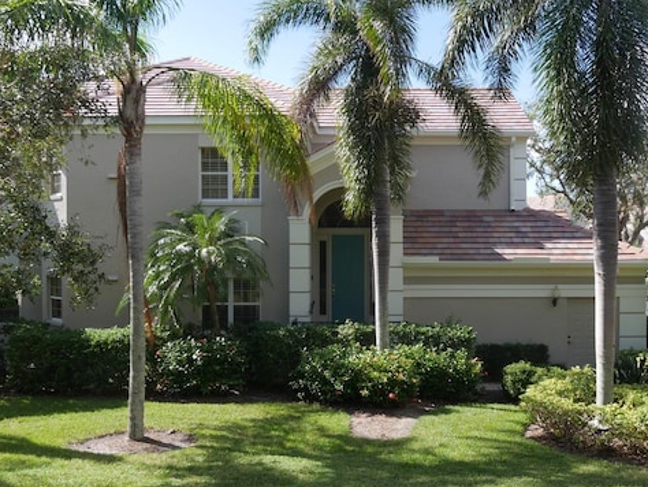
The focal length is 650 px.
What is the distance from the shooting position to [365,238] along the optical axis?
1746 cm

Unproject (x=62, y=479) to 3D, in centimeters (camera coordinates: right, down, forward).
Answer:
(-279, 253, 708)

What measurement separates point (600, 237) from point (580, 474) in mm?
3470

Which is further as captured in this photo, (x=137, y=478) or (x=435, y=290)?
(x=435, y=290)

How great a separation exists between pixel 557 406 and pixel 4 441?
25.0ft

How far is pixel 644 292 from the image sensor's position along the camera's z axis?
14.1 metres

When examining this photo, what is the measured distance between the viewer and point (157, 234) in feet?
44.4

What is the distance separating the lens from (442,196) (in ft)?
55.9

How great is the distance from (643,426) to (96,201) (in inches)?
504

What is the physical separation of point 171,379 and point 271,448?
3760 millimetres

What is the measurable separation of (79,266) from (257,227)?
5161 mm

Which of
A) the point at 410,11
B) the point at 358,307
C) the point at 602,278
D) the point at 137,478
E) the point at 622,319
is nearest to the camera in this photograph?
the point at 137,478

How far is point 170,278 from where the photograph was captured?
1252cm

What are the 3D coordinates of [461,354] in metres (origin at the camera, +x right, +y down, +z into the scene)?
(2.54, 2.06, 11.79)

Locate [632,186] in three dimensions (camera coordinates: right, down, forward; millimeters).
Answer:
(12540, -2315, 25672)

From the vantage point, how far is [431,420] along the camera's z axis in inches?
399

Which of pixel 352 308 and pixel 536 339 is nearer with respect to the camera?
pixel 536 339

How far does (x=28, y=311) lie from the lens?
678 inches

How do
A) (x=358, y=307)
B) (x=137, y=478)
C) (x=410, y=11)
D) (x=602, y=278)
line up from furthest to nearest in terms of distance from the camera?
(x=358, y=307) > (x=410, y=11) > (x=602, y=278) > (x=137, y=478)

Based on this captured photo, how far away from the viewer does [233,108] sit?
9.53 metres

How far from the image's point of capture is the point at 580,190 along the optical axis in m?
9.57

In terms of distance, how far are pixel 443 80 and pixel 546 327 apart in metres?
6.84

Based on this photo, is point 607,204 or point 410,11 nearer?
point 607,204
